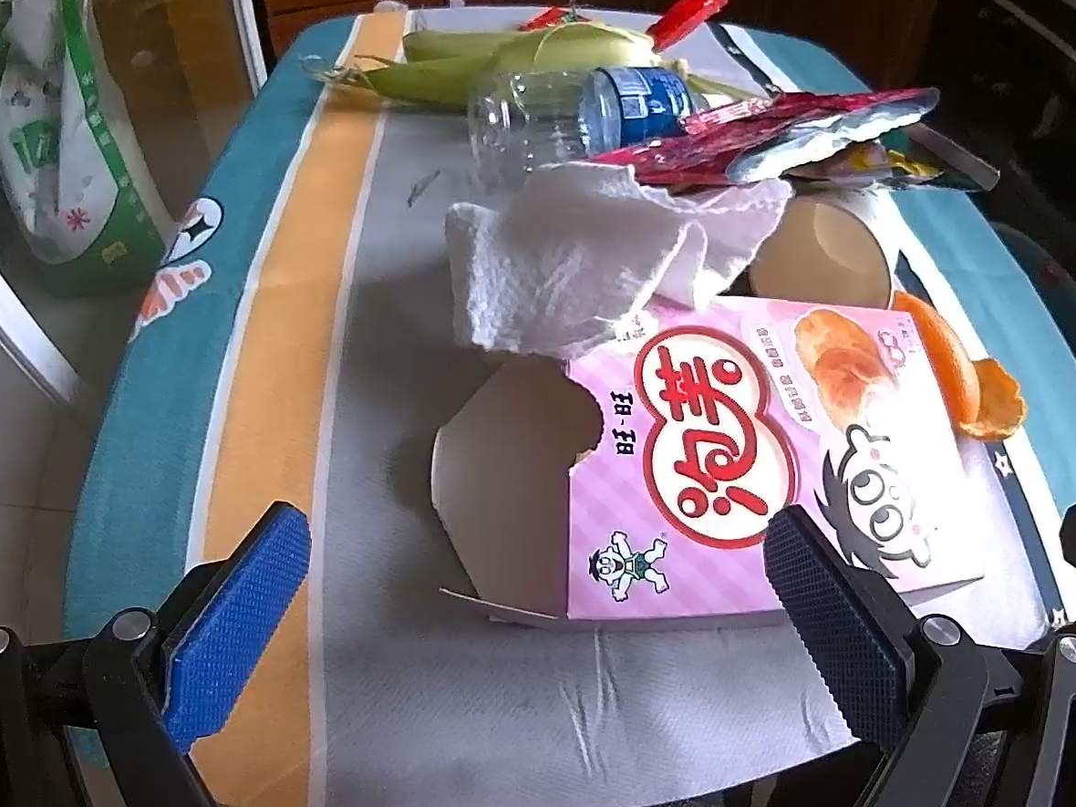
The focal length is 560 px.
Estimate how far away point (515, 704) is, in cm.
15.3
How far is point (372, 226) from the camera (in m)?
0.282
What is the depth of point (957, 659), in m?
0.054
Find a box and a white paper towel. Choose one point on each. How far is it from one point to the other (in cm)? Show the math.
Box: pixel (611, 486), depth ~ 15.0 cm
White paper towel: pixel (550, 272), depth ~ 19.0 cm
Offset across the image ~ 6.6 cm
Depth offset = 19.0 - 15.0 = 4.0 cm
Distance = sqrt(offset across the image**2 + depth offset**2) = sqrt(6.6**2 + 4.0**2) = 7.7 cm
